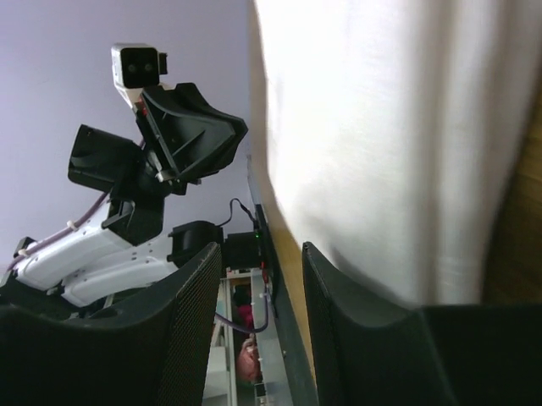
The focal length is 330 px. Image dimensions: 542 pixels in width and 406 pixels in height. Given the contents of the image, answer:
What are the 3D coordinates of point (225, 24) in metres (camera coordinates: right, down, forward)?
(-0.092, -0.350, 0.638)

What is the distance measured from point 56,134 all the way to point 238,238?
1.541 feet

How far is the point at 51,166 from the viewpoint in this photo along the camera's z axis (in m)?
0.723

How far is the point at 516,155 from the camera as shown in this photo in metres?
0.078

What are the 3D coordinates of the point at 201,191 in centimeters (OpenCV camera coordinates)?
(-17.6, -3.3, 82.2)

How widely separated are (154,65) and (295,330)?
33.3cm

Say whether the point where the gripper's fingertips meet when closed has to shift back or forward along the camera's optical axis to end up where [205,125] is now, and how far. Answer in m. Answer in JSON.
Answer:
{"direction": "forward", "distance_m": 0.149}

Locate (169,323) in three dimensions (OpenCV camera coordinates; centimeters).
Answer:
(-2.4, 2.8, 7.7)

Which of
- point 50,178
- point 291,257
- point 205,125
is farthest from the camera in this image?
point 50,178

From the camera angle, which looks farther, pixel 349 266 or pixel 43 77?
pixel 43 77

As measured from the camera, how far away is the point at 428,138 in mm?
82

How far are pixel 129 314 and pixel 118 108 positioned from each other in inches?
28.22

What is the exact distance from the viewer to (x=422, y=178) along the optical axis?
0.087 metres

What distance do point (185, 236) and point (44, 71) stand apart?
443 mm

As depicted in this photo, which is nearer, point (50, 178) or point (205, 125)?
point (205, 125)

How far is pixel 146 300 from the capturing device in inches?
3.30

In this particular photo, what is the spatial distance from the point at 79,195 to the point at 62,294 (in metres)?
0.323

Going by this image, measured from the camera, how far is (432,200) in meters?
0.088

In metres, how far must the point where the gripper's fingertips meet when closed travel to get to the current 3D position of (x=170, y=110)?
0.216

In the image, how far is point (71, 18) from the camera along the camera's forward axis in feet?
1.961

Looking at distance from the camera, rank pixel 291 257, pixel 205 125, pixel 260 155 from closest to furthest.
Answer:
1. pixel 205 125
2. pixel 291 257
3. pixel 260 155

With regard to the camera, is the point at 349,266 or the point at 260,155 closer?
the point at 349,266

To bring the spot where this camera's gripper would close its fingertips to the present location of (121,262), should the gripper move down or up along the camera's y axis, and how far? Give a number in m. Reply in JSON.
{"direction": "down", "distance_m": 0.072}

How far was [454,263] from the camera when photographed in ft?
0.297

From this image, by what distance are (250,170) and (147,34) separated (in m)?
0.344

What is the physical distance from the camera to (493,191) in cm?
8.0

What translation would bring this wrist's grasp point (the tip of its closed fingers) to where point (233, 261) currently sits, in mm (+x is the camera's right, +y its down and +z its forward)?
(-59, 73, 391)
